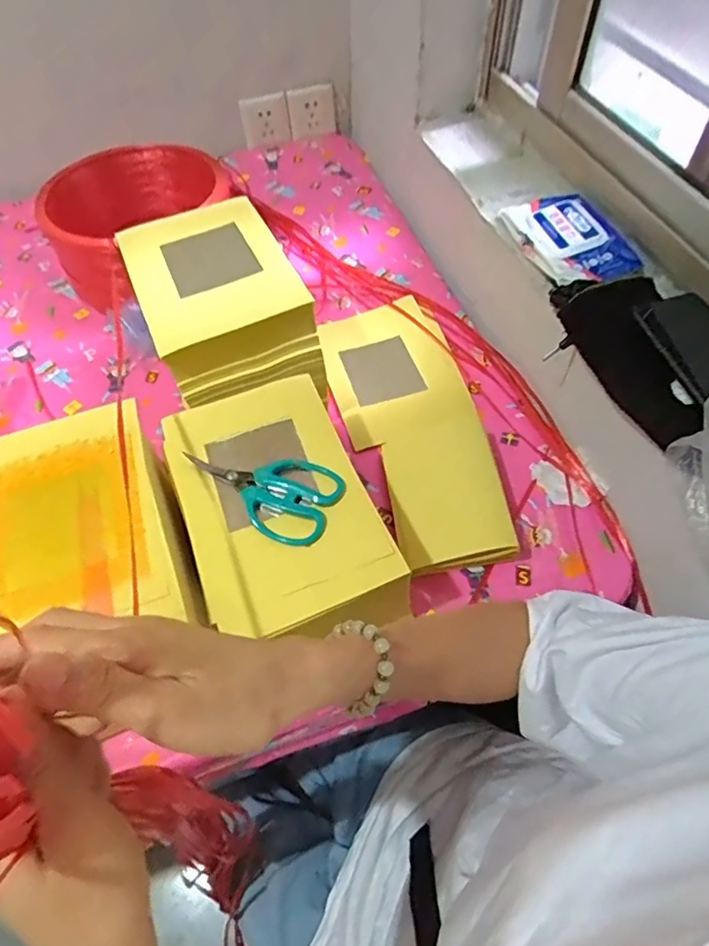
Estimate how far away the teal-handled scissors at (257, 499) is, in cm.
52.1
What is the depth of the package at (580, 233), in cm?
64.3
